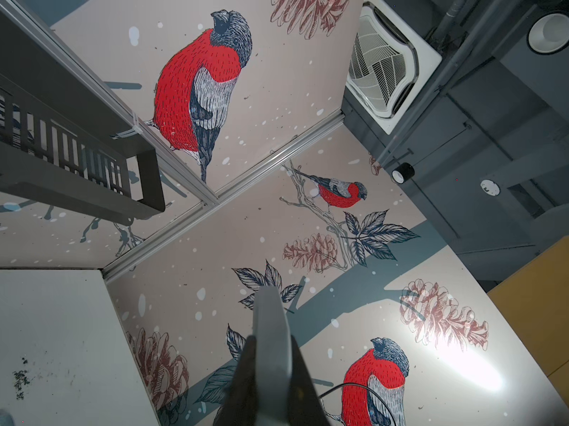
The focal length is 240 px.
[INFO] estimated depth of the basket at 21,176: 19 cm
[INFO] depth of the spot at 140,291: 77 cm
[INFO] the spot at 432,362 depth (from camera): 69 cm
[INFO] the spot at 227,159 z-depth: 69 cm
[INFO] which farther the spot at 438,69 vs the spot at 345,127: the spot at 438,69
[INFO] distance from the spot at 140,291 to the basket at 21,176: 69 cm
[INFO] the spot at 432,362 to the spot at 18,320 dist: 98 cm
